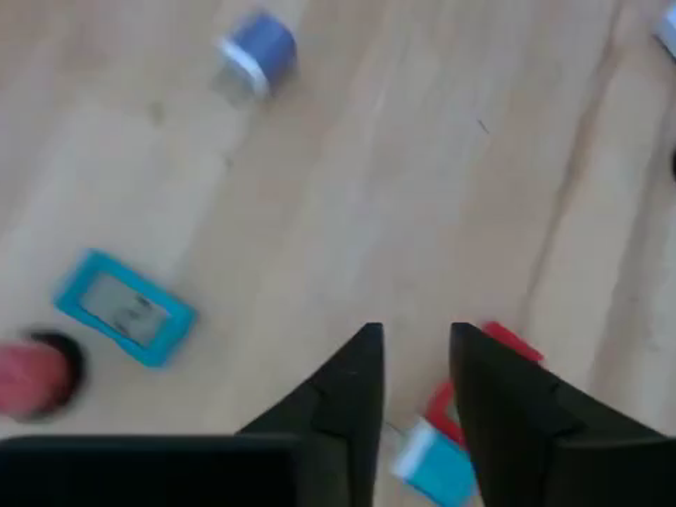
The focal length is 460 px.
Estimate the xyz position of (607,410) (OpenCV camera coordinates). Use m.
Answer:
(0.039, 0.022, 0.062)

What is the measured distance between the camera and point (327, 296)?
0.826 feet

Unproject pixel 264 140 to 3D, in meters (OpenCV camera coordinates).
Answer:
(-0.043, -0.066, 0.271)

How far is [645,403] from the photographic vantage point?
237 millimetres

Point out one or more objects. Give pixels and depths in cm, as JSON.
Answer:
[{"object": "blue flat block", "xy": [123, 306], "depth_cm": 24.0}, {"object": "red-capped hourglass", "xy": [23, 379], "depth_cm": 21.7}]

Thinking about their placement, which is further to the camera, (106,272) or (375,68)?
(375,68)

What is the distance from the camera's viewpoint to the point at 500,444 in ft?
0.240

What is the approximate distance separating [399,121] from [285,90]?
71mm

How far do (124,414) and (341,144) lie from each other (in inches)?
7.35

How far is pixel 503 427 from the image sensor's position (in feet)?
0.235

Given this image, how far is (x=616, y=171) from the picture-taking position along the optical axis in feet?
0.874

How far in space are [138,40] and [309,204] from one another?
147 millimetres

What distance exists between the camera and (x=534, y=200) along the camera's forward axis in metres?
0.263

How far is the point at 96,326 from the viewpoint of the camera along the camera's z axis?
0.235m

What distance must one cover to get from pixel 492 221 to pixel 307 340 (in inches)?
4.92

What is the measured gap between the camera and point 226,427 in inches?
9.38

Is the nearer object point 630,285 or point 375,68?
point 630,285
